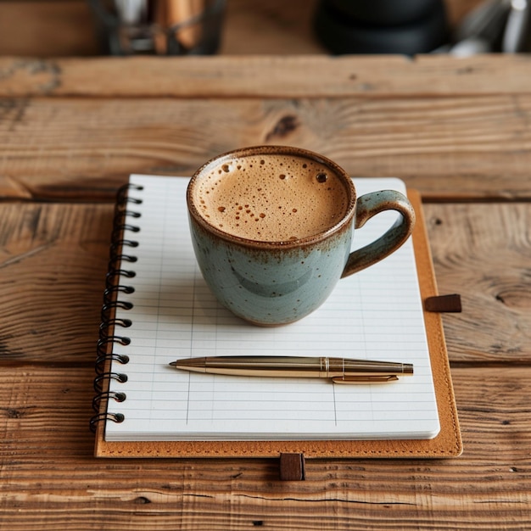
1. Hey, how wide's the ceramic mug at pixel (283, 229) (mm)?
Just about 123 mm.
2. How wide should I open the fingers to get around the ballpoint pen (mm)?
11 mm, roughly.
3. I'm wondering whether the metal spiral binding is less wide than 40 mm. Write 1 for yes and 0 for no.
1
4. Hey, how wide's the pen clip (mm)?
It's about 4 mm across.
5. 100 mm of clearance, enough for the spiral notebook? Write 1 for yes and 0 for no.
0
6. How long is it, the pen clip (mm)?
Best guess, 36 mm.
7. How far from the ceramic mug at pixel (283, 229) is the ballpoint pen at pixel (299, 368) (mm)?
They're about 78 mm apart.
